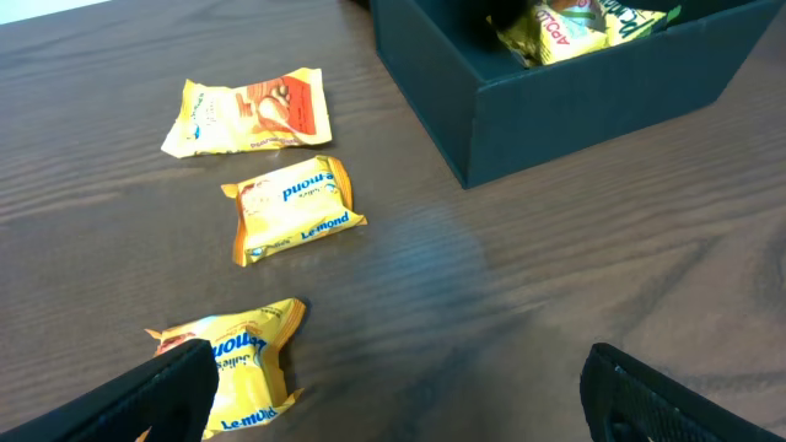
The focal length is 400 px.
Were the yellow packet at [292, 201] dragged directly toward the gripper, would it drift right or left in this view?
Answer: right
To make more packing room between the gripper and the yellow packet at [292, 201], which direction should the yellow packet at [292, 201] be pushed, as seen from the camera, left or right?
Answer: left
